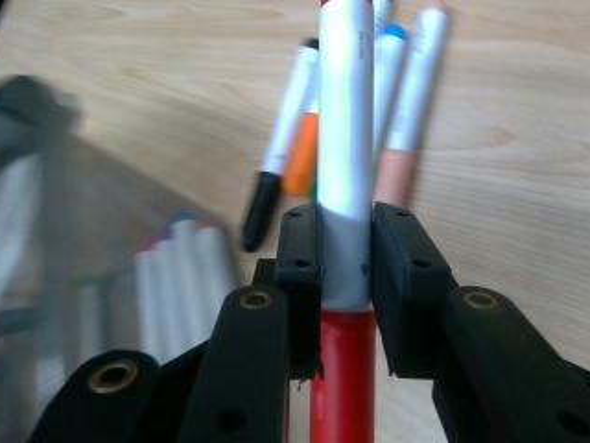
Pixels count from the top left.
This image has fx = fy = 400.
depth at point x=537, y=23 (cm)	19.6
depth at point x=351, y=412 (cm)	9.5
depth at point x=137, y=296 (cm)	27.6
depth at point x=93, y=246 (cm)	30.5
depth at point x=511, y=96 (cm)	19.4
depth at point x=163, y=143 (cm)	30.0
